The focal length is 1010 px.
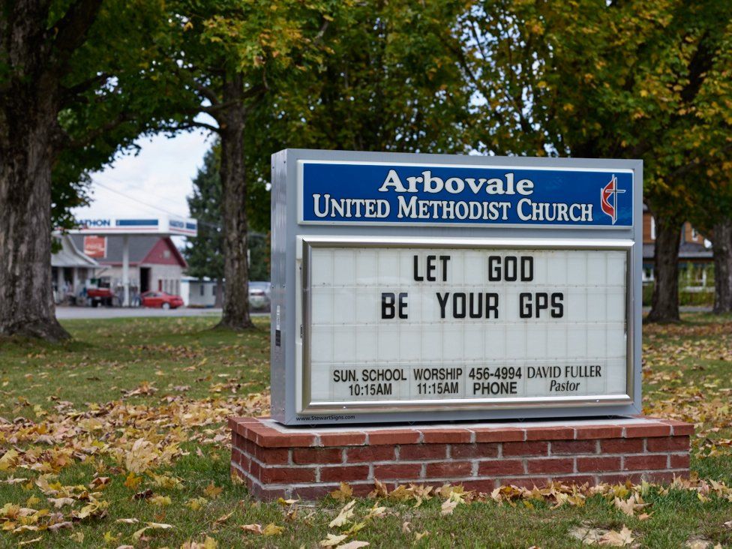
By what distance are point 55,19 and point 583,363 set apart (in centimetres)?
1857

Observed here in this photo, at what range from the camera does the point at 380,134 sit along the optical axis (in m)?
31.3

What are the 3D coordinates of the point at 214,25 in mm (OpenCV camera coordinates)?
(-3073, -5070, 20547)

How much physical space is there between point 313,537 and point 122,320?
38764 mm

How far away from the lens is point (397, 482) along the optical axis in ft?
21.0

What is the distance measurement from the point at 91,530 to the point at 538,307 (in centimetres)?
331

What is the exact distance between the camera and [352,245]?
21.9ft

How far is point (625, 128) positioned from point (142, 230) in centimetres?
5625

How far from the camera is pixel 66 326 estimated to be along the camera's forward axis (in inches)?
1444

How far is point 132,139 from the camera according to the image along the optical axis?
26672 millimetres

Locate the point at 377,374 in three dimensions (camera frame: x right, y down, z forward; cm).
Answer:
(8, 66, 671)

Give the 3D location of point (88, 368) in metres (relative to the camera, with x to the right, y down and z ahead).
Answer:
(-4.49, 1.53, 16.38)

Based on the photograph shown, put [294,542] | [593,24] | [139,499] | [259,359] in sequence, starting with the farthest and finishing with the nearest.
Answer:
[593,24] → [259,359] → [139,499] → [294,542]

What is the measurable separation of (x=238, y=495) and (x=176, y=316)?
139 feet

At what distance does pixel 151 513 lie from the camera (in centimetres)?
607

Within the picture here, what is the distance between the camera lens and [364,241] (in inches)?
262

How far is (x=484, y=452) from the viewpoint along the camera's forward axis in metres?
6.55

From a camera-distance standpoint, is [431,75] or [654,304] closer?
[431,75]

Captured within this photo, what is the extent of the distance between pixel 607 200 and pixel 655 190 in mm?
19901

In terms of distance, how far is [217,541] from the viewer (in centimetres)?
541

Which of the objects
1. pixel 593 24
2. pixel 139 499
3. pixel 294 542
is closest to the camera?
pixel 294 542

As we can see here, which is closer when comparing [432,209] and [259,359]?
[432,209]

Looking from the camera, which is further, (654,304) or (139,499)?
(654,304)
